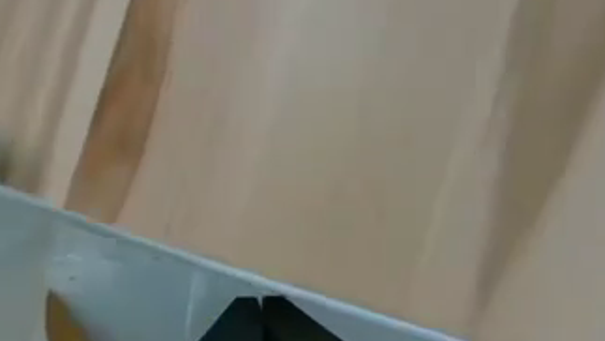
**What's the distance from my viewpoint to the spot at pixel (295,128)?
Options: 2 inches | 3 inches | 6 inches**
6 inches

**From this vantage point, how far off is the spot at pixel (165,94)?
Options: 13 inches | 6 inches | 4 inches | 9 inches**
6 inches

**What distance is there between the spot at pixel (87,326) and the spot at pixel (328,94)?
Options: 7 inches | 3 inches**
3 inches

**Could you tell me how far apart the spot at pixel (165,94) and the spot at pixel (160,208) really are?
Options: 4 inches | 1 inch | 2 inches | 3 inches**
1 inch

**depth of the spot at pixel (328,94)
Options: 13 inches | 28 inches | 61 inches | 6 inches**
6 inches

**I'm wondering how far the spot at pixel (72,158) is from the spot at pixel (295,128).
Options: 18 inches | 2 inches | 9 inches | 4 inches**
2 inches

